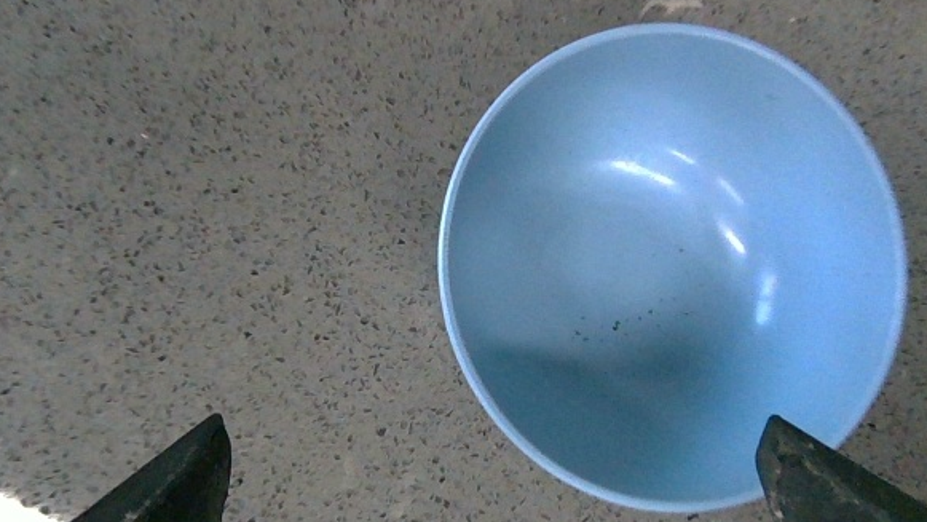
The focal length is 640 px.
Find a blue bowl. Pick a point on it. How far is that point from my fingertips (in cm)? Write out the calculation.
Where the fingertips would meet: pixel (485, 438), depth ≈ 10.2 cm
Blue bowl: pixel (674, 254), depth ≈ 23.1 cm
Ahead = object depth - fingertip depth = 23.1 - 10.2 = 12.9 cm
Right of the fingertips ≈ 8.0 cm
Down from the fingertips ≈ -3.9 cm
Total distance = √(ahead² + right² + down²) = √(12.9² + 8.0² + (-3.9)²) = 15.7 cm
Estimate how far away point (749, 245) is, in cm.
22.3
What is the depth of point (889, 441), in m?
0.242
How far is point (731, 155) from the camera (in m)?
0.212
